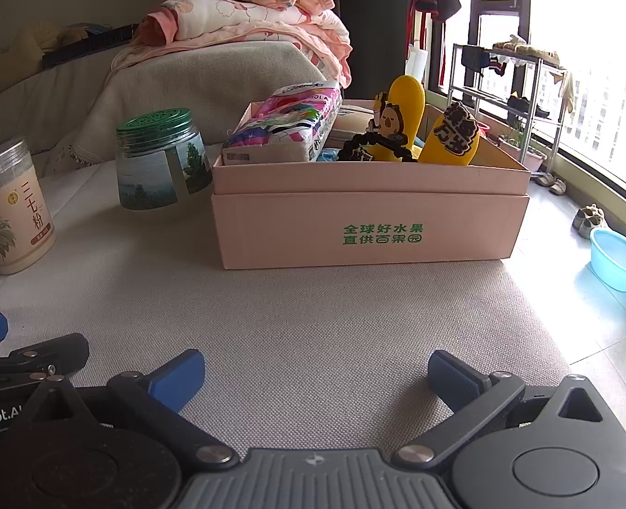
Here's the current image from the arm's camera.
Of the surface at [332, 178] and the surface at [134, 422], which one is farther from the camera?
the surface at [332, 178]

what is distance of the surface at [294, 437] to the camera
12.4 cm

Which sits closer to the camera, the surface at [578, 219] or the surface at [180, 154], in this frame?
the surface at [180, 154]

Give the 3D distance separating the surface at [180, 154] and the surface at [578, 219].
177.5 cm

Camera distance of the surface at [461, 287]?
19.5 cm

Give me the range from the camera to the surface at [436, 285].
19.6 cm

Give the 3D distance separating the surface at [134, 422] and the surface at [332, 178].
14.4 cm

